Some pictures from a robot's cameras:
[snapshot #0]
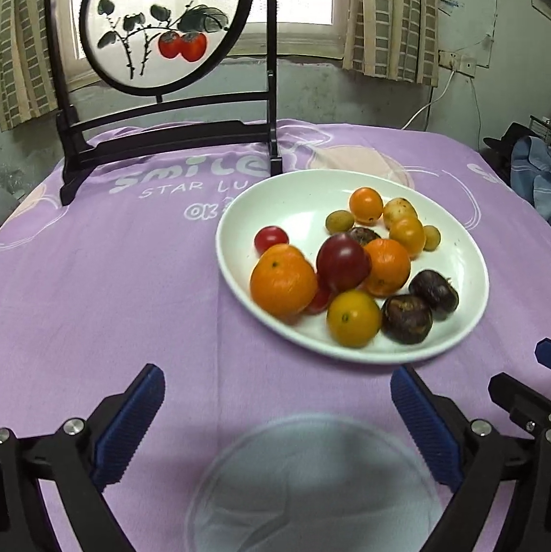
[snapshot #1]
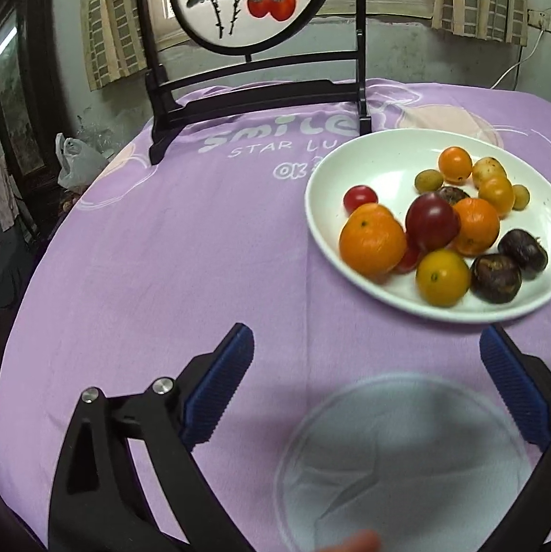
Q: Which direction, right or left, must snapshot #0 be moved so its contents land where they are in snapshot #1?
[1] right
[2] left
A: 1
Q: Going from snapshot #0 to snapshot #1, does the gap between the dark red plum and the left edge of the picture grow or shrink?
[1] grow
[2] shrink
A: 1
